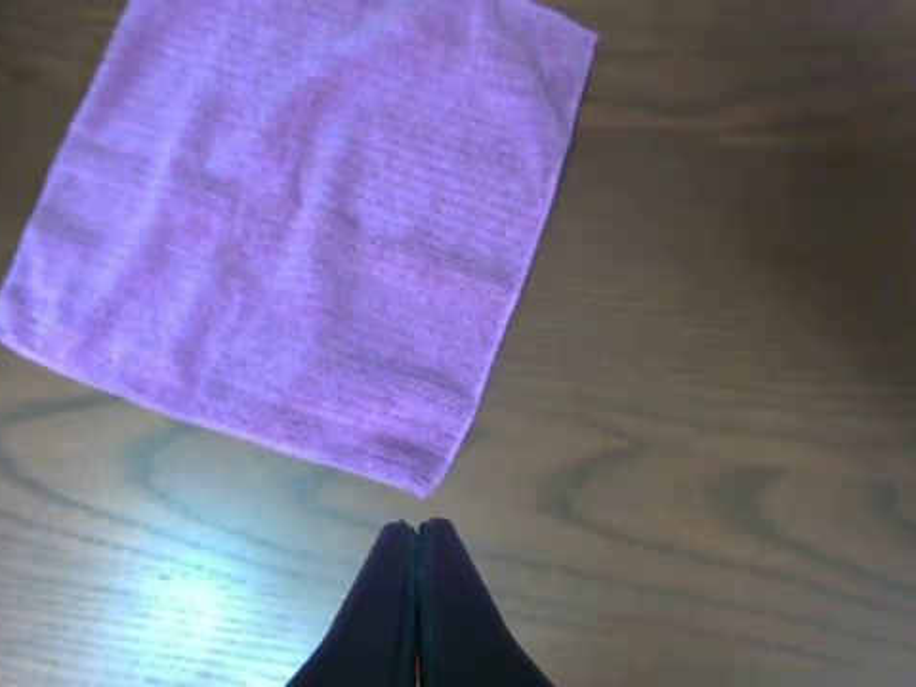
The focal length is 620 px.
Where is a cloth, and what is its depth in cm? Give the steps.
Pixel: (285, 229)
Edges: (78, 112), (526, 270)
Size in pixels = √((526 − 78)² + (270 − 112)²) = 475 px
True size ≈ 28.8 cm
Depth = focal length × true size / size in pixels = 620 × 28.8 / 475 = 37.6 cm
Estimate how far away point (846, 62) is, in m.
0.353
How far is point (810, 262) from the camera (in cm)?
34.1
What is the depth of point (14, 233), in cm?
37.2
